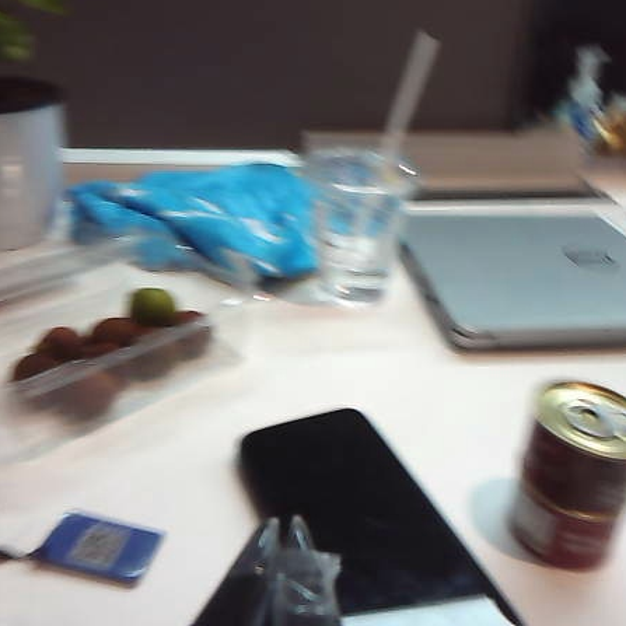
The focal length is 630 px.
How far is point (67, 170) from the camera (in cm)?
72.9
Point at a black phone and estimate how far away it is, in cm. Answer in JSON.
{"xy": [324, 468], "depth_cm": 33.4}
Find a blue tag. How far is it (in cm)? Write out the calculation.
Pixel: (109, 549)
Endpoints: (50, 536), (152, 559)
Span in the image = sqrt((152 - 50)^2 + (559 - 536)^2) = 105 px
Real span: about 5.0 cm
Depth = focal length * real span / span in the image = 630 * 5.0 / 105 = 30.0 cm
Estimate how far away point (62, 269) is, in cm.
51.3
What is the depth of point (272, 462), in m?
0.335
